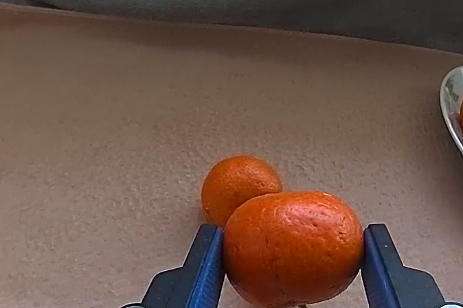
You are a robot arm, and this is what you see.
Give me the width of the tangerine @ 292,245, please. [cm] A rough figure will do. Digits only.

4

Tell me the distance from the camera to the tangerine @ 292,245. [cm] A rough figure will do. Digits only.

10

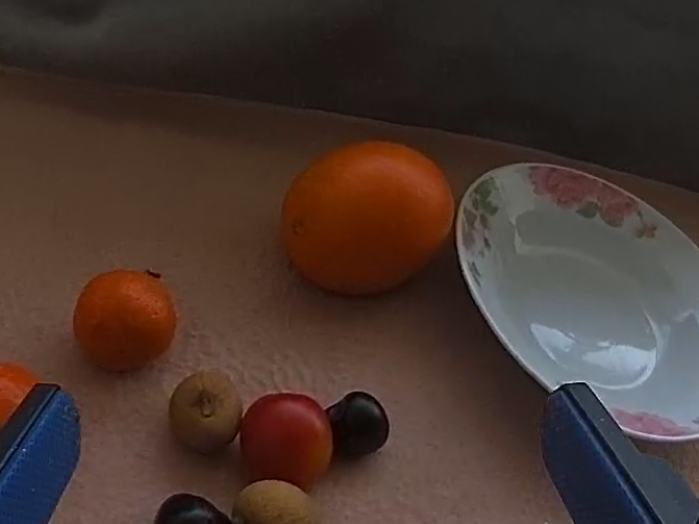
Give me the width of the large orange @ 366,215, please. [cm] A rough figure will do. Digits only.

7

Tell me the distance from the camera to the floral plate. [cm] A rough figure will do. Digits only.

32

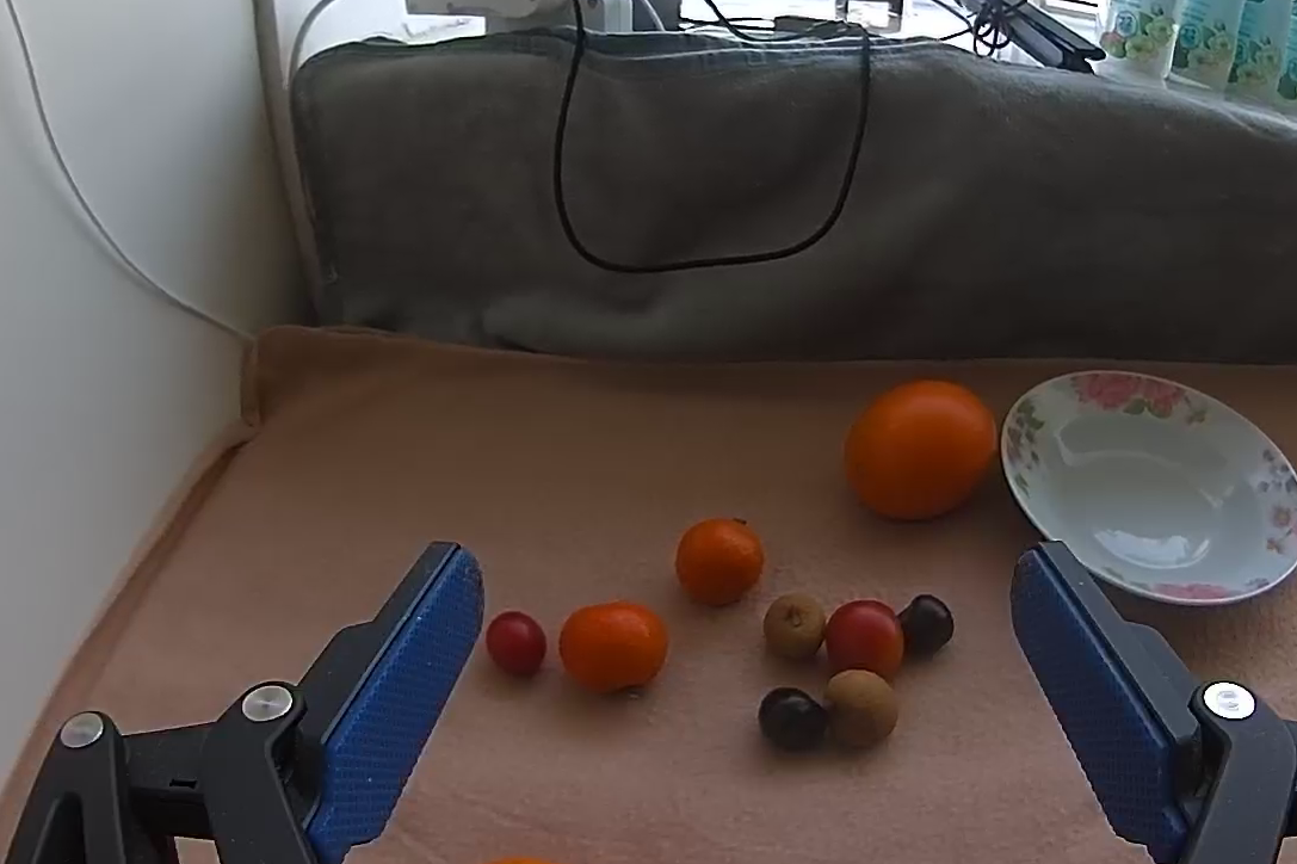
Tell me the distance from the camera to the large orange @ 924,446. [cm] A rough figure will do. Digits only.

32

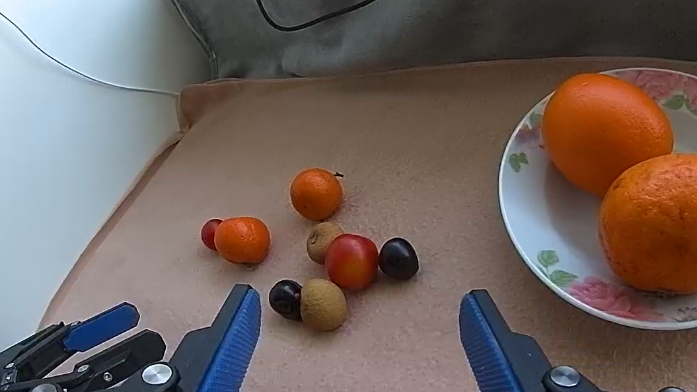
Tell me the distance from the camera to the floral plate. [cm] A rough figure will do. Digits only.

20

